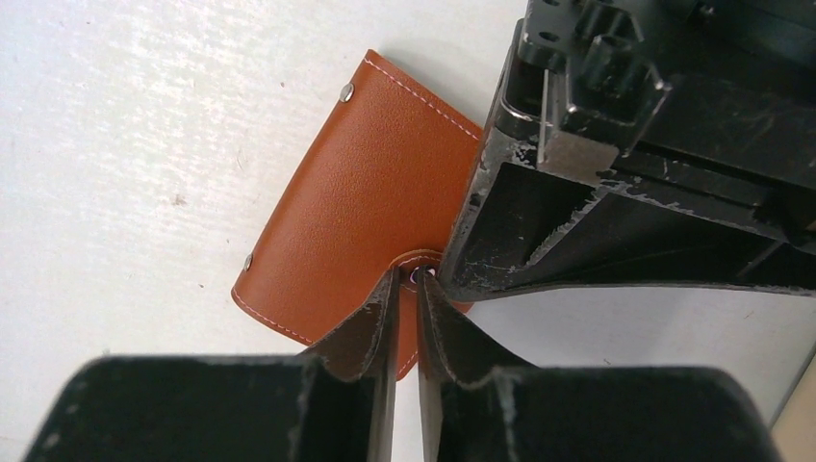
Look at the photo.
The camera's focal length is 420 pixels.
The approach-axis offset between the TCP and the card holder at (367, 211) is 1.7 centimetres.
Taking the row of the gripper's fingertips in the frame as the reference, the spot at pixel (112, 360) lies below it.
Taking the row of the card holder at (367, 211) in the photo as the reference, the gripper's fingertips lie below it.
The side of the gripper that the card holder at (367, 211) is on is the left.
